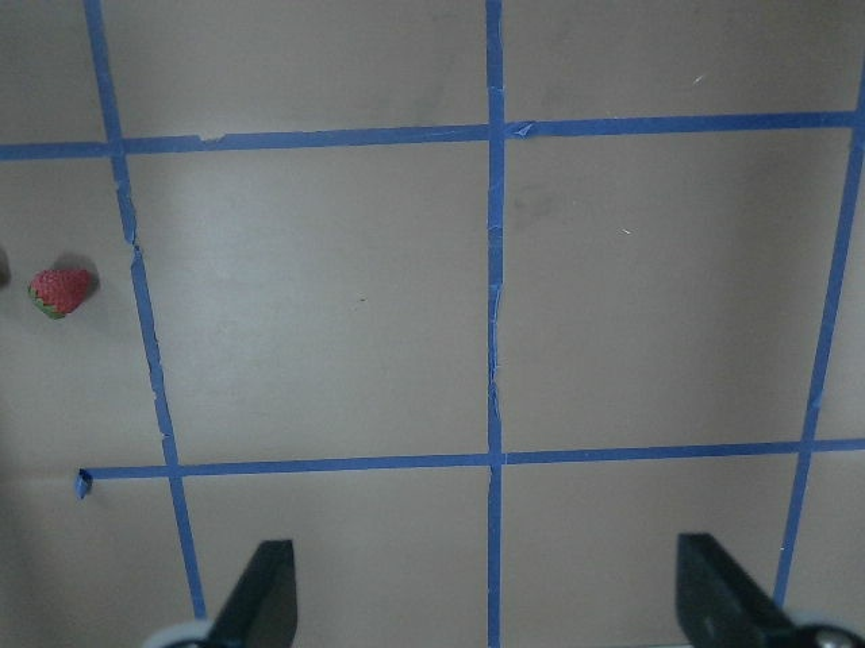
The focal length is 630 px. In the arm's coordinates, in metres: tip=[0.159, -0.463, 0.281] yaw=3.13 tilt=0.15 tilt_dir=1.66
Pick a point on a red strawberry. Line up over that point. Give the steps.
Red strawberry: at (58, 290)
Spot straight below the gripper: (448, 306)
Error right in the image ~ -0.249 m
Error up in the image ~ 0.024 m
Image right, in the arm's axes = (cos(yaw), sin(yaw)) = (cos(3.13), sin(3.13)) = (-1.000, 0.012)
Image up, in the arm's axes = (-sin(yaw), cos(yaw)) = (-0.012, -1.000)
Move = error right * image right + error up * image up = -0.249 * (-1.000, 0.012) + 0.024 * (-0.012, -1.000) = (0.249, -0.027) m
Target = tip + move = (0.159, -0.463) + (0.249, -0.027) = (0.408, -0.490) m
Length of the move = sqrt(0.249**2 + (-0.027)**2) = 0.250 m
Lined up before the move (within 0.02 m)? 0.250 >= 0.02, so no
